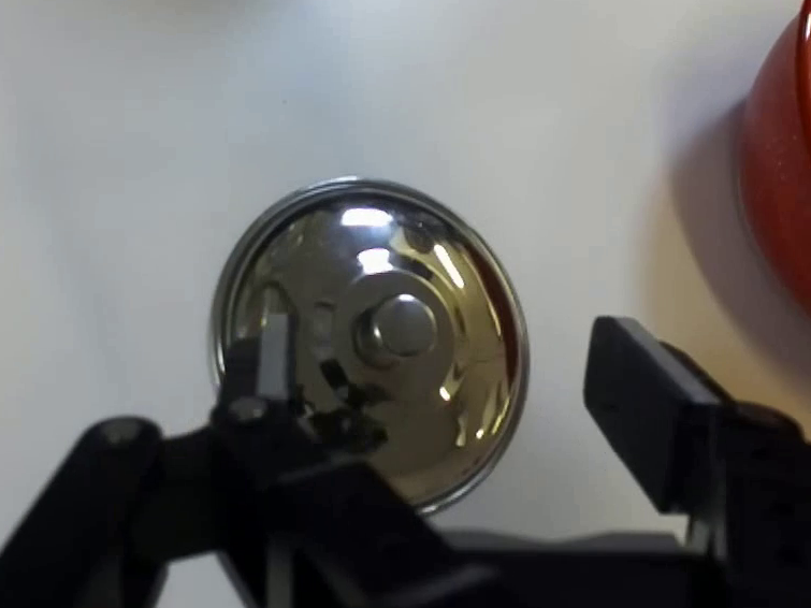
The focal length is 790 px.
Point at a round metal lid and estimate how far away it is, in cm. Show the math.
Pixel: (356, 257)
Opposite edges: (243, 236), (519, 413)
Size in the image = √((519 − 243)² + (413 − 236)²) = 328 px
True size ≈ 8.5 cm
Depth = focal length × true size / size in the image = 790 × 8.5 / 328 = 20.5 cm
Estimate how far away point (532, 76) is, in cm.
25.6
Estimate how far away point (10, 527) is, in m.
0.183
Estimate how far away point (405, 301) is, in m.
0.200
